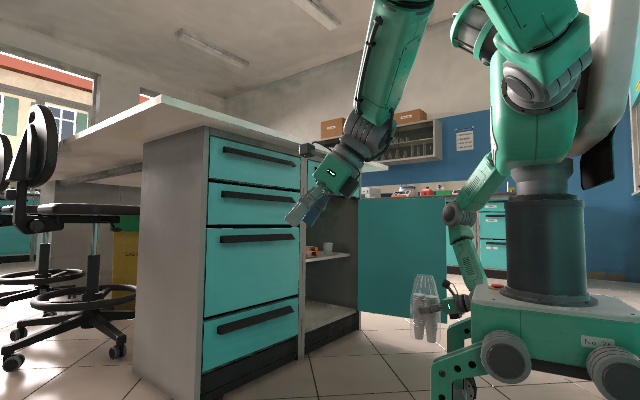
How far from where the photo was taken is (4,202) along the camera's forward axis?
415.0cm

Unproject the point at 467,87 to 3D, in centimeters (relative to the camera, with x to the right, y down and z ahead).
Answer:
(198.2, -151.2, 437.9)

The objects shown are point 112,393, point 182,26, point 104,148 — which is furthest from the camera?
point 182,26

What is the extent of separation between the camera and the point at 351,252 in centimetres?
179.0

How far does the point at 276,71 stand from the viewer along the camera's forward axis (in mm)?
6269

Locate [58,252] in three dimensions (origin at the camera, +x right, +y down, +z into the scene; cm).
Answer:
(-204.3, 41.0, 254.6)

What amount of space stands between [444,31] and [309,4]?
1.951 metres

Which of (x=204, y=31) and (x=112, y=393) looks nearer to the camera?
(x=112, y=393)

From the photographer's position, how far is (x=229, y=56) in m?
5.580

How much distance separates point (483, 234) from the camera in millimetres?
3498

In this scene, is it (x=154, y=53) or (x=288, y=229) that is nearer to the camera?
(x=288, y=229)

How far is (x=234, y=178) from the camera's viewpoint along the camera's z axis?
3.673ft

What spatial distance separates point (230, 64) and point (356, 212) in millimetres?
5279

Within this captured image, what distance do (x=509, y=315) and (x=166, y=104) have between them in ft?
3.203

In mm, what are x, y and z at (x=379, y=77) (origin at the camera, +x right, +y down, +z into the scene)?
(86, -178, 474)

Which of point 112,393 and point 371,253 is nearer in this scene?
point 112,393

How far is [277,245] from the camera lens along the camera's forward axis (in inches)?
50.08

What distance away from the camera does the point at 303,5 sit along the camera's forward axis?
13.786 ft

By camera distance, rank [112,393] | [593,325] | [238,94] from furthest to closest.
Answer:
[238,94], [112,393], [593,325]

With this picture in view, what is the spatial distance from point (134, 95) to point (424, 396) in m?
6.851

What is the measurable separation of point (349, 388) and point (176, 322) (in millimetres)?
627

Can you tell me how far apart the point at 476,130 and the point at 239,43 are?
3872 millimetres

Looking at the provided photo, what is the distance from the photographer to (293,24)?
4.767 metres
